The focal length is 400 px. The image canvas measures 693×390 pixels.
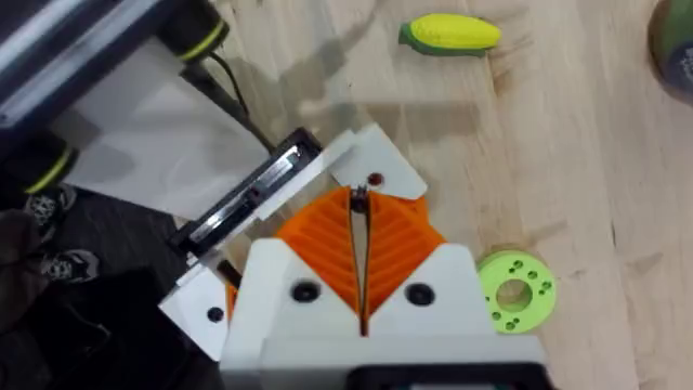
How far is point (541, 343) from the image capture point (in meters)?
0.445

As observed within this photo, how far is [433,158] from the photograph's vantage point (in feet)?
1.334

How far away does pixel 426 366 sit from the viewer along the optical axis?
0.093 meters

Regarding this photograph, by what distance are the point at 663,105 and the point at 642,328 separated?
0.243 metres

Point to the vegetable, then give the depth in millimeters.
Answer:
(449, 33), 358 millimeters

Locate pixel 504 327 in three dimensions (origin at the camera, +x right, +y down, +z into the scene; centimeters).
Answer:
(16.2, 14.7, 41.9)

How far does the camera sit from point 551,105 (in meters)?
0.394

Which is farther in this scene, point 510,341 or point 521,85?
point 521,85

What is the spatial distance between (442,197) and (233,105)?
0.250 metres

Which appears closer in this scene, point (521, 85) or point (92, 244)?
point (521, 85)

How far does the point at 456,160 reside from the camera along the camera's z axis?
40.7 cm

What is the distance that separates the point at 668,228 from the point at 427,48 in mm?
317

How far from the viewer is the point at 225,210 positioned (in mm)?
220

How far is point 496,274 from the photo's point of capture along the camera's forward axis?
410 mm

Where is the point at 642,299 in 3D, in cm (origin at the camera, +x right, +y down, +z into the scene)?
(31.8, 12.0, 43.2)

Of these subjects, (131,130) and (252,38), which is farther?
(252,38)

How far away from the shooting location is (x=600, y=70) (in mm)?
386

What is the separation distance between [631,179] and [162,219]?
1.308 meters
